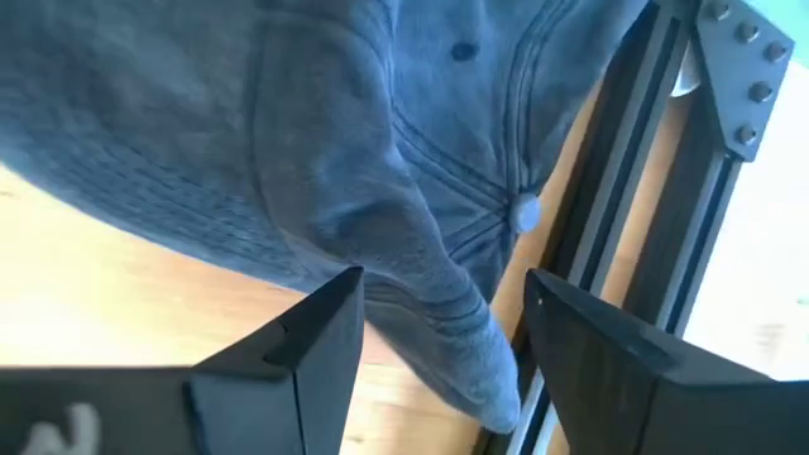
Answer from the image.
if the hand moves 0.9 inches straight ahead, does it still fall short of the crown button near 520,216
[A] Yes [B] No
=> [A]
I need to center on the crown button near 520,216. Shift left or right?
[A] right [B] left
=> [A]
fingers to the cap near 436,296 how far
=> 0.3 inches
